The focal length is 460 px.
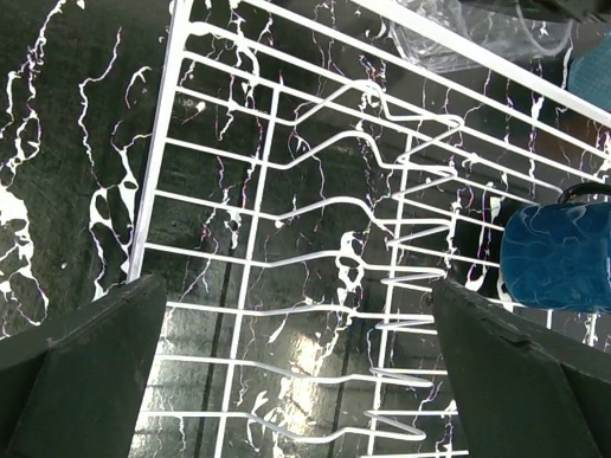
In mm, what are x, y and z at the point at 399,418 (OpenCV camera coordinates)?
(73, 147, 356)

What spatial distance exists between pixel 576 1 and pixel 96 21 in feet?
0.825

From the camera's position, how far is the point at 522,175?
0.422 metres

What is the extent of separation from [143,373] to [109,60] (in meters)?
0.201

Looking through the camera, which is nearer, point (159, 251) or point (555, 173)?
point (159, 251)

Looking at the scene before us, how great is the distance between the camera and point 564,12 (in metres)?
0.226

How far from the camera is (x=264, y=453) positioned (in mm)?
304

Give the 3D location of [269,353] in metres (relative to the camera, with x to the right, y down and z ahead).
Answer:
(-0.024, 0.083, 0.307)

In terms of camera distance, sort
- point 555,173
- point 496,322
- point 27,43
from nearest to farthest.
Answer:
point 496,322
point 27,43
point 555,173

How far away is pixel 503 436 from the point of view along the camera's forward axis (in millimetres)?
98

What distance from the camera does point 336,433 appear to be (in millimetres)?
329

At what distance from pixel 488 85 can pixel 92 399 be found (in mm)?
403

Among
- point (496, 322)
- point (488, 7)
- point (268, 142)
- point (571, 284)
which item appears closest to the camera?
point (496, 322)

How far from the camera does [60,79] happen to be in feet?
0.821

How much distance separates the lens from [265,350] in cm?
30.5

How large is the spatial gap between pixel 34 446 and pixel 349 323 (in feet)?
0.891

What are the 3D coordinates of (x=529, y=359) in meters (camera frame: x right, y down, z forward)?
(0.043, 0.025, 0.088)

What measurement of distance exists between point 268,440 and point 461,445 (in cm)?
18.1

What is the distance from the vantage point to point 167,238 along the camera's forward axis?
10.88 inches

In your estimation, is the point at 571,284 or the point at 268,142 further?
the point at 571,284

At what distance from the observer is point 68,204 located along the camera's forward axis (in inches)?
9.91

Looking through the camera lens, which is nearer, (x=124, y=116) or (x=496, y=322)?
(x=496, y=322)

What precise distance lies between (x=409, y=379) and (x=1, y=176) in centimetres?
30.3
